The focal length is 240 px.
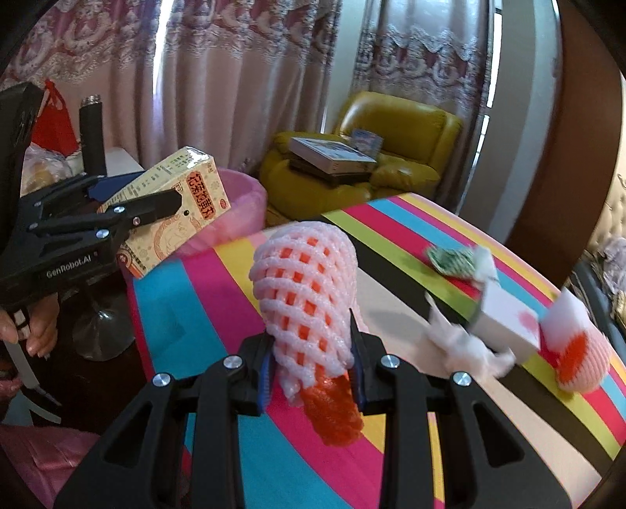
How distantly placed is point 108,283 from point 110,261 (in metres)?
1.37

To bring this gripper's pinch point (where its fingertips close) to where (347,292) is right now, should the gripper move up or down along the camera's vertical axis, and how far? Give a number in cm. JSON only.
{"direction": "up", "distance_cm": 2.1}

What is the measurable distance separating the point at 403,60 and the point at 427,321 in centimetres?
198.8

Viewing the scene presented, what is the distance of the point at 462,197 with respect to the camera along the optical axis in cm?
137.3

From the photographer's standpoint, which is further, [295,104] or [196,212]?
[295,104]

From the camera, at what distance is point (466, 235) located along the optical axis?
396mm

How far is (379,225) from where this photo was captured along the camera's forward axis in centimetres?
37.8

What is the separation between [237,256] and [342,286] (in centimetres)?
20.0

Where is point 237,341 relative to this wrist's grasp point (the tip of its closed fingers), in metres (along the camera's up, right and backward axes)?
(-0.034, -0.064, -0.058)

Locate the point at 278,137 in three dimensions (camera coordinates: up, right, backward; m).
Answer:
(0.697, -0.201, -1.277)

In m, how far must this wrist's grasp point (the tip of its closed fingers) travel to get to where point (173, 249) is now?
0.12

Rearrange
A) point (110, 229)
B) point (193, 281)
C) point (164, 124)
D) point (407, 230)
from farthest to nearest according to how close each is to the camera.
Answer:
point (164, 124), point (407, 230), point (193, 281), point (110, 229)

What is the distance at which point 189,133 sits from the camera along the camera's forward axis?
90.6 cm

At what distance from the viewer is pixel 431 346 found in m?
0.20

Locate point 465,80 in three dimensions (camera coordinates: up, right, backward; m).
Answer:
(1.208, 1.044, -1.056)

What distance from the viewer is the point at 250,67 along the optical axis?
0.97 metres

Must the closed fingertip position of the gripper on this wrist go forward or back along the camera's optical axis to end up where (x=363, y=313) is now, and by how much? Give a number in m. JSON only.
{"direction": "forward", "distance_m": 0.099}

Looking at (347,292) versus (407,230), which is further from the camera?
(407,230)

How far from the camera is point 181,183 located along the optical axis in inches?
5.75

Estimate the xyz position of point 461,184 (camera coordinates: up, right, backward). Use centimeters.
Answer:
(50.8, 103.9, -140.2)

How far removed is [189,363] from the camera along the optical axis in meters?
0.16

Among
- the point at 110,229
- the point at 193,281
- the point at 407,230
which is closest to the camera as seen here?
the point at 110,229

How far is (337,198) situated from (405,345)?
89.8 centimetres

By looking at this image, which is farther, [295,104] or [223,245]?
[295,104]

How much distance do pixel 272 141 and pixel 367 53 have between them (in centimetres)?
111.1

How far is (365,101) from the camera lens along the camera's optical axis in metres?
1.43

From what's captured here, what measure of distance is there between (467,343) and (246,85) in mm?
1415
